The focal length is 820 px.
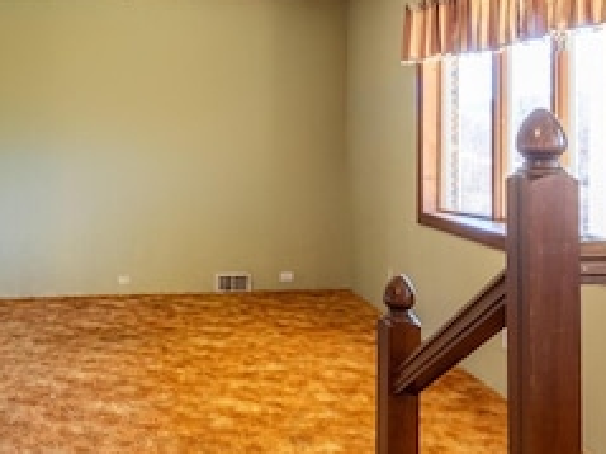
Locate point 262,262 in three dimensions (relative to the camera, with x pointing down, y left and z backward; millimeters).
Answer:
(280, 357, -6688)

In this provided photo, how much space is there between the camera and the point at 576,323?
1.21 m

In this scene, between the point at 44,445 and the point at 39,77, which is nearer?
the point at 44,445

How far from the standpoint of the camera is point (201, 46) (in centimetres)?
638

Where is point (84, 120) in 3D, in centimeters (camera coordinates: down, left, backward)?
(-83, 171, -617)

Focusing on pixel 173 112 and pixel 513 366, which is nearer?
pixel 513 366

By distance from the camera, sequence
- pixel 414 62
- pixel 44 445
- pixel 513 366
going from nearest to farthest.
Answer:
pixel 513 366 → pixel 44 445 → pixel 414 62

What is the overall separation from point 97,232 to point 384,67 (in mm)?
2486

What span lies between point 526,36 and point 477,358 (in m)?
1.81

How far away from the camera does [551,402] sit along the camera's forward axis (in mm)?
1230

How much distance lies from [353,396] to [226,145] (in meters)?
2.84

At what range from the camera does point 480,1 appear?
14.4ft

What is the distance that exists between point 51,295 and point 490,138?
11.3 ft

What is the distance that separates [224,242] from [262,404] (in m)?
2.68

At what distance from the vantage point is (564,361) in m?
1.23

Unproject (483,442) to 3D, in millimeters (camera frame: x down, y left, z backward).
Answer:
(915, -732, -3785)

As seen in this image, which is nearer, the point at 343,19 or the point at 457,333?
the point at 457,333

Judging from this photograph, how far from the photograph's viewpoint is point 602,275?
50.4 inches

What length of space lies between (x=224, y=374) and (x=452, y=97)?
2223 mm

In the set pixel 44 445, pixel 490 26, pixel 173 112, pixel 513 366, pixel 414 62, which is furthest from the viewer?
pixel 173 112

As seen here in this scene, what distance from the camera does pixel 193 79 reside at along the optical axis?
21.0ft

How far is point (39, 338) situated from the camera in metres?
5.04

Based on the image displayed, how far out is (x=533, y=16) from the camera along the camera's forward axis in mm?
3872
